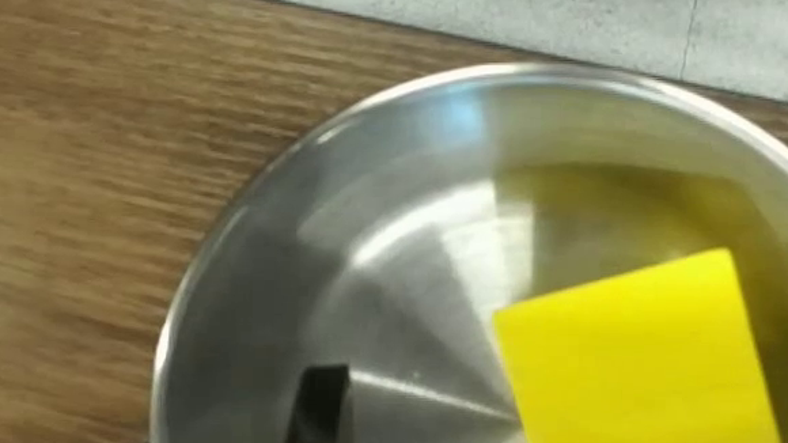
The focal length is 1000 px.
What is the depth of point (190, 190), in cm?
19.9
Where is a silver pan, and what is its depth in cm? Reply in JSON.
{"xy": [511, 180], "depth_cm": 18.6}
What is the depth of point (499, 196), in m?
0.188
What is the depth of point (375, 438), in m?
0.201
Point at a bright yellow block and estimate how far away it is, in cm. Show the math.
Position in the image: (632, 363)
Opposite edges: (521, 418), (757, 356)
Size in pixels = √((757 − 521)² + (418 − 356)²) = 244 px
Actual size ≈ 4.1 cm
Depth = focal length × actual size ÷ size in pixels = 1000 × 4.1 ÷ 244 = 16.8 cm
